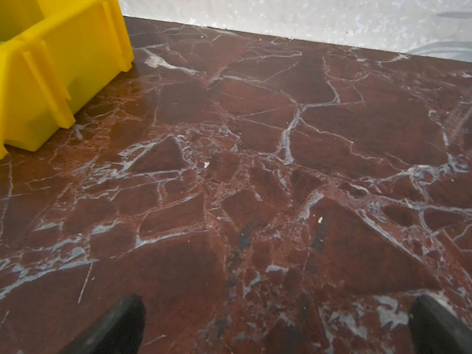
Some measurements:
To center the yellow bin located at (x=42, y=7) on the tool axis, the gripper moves 25 centimetres to the left and 9 centimetres up.
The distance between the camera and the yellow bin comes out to 29 centimetres.
